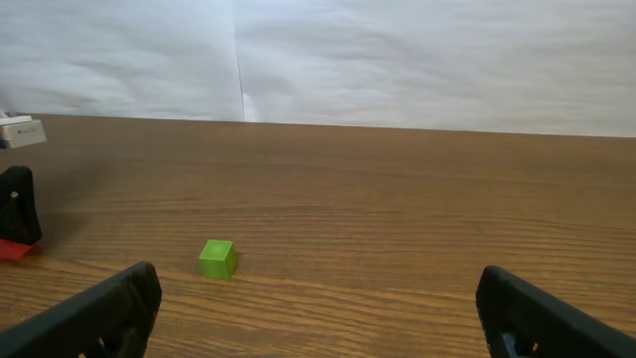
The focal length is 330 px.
To grasp the green cube, what opening width is needed?
Answer: ~35 millimeters.
What's the camera's distance to the plain white sheet located at (x=113, y=58)?
Answer: ~628 millimeters.
What's the depth to the green cube?
Answer: ~304 millimeters.
